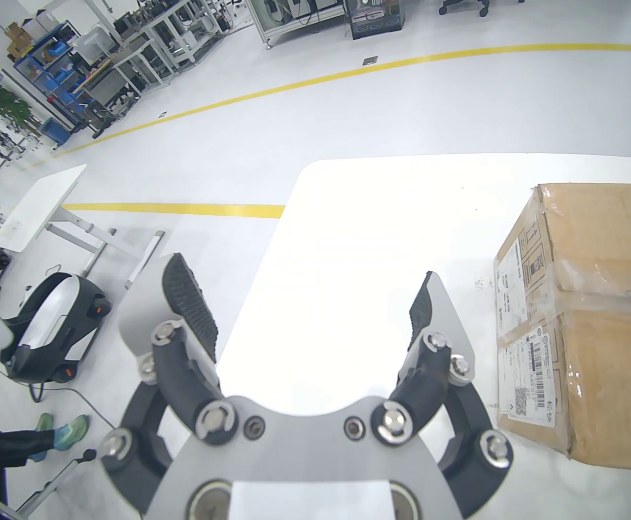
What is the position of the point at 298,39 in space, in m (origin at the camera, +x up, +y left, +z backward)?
(2.594, 0.110, -2.602)

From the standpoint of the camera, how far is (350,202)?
1.680 ft

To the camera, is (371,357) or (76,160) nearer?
(371,357)

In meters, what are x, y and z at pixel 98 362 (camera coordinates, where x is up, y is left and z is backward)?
(-0.631, 1.325, -1.405)

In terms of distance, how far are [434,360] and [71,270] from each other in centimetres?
302.5

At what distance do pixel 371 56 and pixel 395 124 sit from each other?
990 mm

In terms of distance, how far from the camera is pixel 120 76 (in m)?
4.02

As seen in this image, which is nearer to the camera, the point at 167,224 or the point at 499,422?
the point at 499,422

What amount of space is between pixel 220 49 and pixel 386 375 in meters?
5.08

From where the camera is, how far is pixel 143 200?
216.8 cm

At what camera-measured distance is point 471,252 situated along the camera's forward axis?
1.239ft

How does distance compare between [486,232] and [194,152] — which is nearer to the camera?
[486,232]

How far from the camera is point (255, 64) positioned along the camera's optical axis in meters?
2.70

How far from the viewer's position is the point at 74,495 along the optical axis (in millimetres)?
1037

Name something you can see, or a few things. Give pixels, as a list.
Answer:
- box (581, 344)

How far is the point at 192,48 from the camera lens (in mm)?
3627

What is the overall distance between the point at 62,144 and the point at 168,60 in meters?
3.40

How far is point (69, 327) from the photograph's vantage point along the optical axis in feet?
4.46
